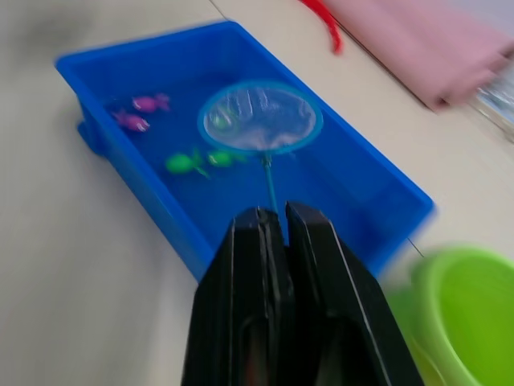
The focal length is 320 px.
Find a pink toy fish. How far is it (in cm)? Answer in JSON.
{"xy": [143, 104], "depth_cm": 31.0}
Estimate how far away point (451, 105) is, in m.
0.506
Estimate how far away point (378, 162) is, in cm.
26.8
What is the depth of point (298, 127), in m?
0.193
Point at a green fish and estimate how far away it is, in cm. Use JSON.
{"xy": [179, 164], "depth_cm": 28.2}
